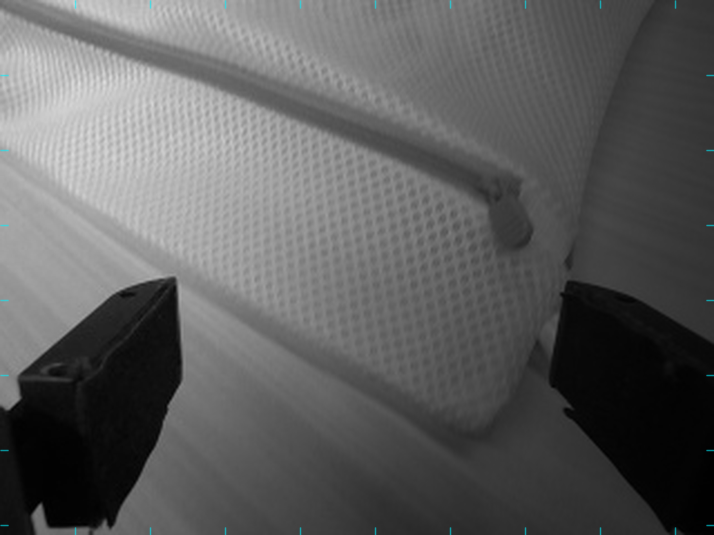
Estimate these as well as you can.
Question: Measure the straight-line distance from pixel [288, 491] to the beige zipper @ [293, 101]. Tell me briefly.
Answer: Somewhere around 13.3 centimetres.

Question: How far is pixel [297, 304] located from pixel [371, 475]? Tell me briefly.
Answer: The distance is about 6.0 centimetres.

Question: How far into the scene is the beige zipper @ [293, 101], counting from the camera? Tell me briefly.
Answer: Looks like 17.9 centimetres.

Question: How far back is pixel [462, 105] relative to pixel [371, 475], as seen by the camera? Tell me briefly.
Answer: Approximately 6.2 centimetres.

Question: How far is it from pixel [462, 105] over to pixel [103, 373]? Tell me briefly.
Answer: It's about 17.2 centimetres.

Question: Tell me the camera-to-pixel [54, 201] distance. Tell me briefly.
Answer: It's 20.0 centimetres away.

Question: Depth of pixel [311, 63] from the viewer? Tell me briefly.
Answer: I'd say 17.4 centimetres.

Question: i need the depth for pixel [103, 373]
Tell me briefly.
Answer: It's about 6.4 centimetres away.

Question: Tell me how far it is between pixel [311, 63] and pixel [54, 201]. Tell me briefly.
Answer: roughly 12.6 centimetres

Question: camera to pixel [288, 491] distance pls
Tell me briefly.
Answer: Looks like 13.2 centimetres.

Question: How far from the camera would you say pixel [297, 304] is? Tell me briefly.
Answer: Looks like 16.5 centimetres.

